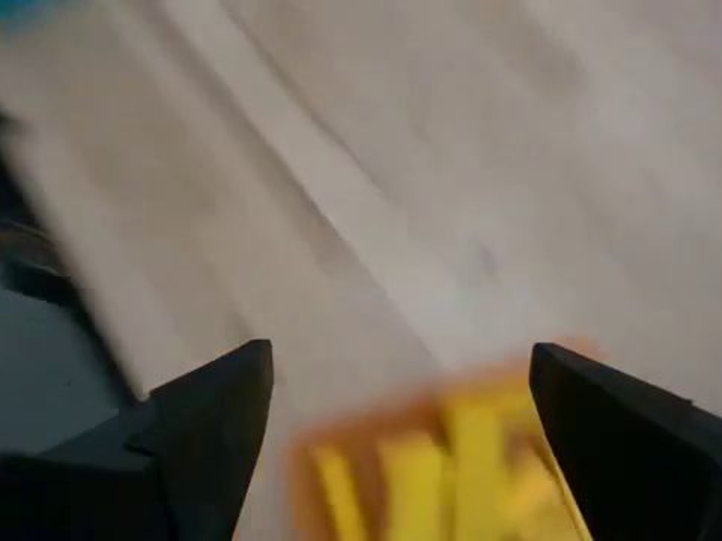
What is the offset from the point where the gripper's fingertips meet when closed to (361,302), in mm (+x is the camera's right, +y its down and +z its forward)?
(-10, 4, 237)

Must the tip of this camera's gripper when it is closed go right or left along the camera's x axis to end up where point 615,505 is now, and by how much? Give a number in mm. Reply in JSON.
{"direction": "right", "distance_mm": 31}

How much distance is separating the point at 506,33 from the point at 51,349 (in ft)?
1.40

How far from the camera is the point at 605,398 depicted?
80mm

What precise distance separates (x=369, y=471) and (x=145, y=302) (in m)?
0.21

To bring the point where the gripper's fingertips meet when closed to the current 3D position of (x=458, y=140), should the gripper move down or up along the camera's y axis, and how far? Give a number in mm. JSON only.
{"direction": "up", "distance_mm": 117}

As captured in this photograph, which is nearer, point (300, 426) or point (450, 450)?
point (450, 450)

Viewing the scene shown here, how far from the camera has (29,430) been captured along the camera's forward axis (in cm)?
35.2

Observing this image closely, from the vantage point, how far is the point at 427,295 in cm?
34.2

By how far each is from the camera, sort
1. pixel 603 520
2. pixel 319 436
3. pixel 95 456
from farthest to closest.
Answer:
1. pixel 319 436
2. pixel 603 520
3. pixel 95 456

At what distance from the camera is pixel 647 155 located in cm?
34.9

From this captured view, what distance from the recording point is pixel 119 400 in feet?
1.14

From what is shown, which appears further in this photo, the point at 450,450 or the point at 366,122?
the point at 366,122

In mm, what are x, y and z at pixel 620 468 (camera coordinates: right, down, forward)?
(41, 32, 77)

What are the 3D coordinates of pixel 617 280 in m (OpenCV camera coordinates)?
(0.175, 0.007, 0.331)

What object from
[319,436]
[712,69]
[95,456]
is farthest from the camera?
[712,69]

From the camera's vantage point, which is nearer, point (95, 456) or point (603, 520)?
point (95, 456)

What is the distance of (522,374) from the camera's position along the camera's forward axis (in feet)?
1.04

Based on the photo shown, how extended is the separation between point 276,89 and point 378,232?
150 mm

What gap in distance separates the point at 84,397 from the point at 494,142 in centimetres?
35.6

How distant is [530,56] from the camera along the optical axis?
1.242 feet

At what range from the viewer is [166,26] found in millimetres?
425

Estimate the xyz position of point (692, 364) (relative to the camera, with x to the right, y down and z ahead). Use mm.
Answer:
(215, 61, 313)

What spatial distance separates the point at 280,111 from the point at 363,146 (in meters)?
0.07

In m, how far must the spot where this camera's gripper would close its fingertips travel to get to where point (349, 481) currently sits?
0.19

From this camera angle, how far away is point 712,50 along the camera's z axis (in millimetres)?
363

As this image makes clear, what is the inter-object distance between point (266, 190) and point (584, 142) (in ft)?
0.79
